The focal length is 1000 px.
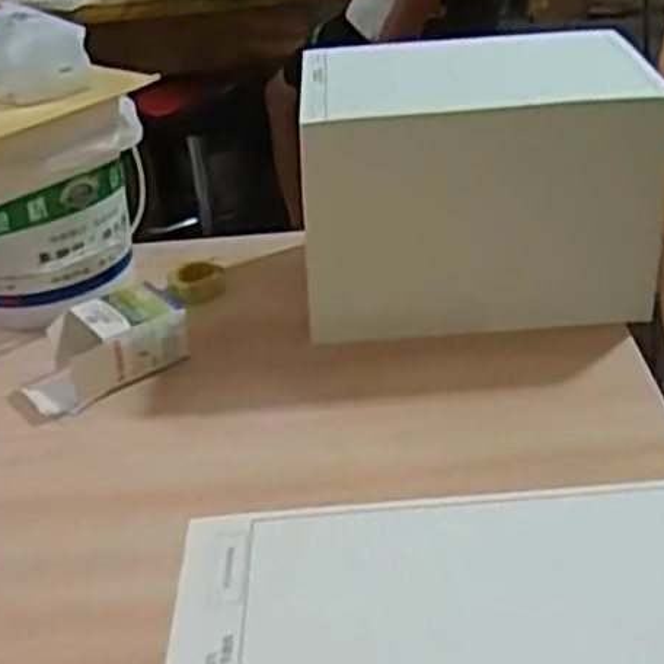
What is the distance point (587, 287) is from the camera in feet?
3.194

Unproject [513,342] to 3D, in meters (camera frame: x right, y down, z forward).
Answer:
(0.187, 0.011, 1.029)

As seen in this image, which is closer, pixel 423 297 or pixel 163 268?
pixel 423 297

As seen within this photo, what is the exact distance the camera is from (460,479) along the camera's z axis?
0.795 m

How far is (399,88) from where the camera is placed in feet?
3.542

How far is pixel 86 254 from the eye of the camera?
1.153 metres

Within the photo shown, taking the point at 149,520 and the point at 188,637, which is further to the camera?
the point at 149,520

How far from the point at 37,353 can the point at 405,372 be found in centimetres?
42.2

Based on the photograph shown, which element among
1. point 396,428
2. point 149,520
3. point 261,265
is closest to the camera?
point 149,520

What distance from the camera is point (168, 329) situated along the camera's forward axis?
3.415 feet

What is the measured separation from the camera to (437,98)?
106.4cm

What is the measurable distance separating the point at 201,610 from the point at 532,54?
83.4 centimetres

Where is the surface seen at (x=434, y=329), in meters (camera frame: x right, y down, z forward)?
(0.106, -0.002, 1.029)

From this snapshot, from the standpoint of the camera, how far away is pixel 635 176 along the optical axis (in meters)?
0.938

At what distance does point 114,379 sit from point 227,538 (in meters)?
0.574

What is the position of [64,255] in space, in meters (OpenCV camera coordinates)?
(-0.301, -0.086, 1.134)

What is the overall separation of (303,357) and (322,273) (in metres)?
0.090

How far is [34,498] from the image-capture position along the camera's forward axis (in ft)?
2.940

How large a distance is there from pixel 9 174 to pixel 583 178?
59.6cm

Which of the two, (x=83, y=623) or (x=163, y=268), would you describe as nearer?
(x=83, y=623)

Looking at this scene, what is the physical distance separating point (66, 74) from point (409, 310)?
1.527ft

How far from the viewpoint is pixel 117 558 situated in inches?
31.83

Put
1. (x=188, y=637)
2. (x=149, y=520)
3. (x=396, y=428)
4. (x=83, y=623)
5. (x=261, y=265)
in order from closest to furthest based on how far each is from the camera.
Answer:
1. (x=188, y=637)
2. (x=83, y=623)
3. (x=149, y=520)
4. (x=396, y=428)
5. (x=261, y=265)
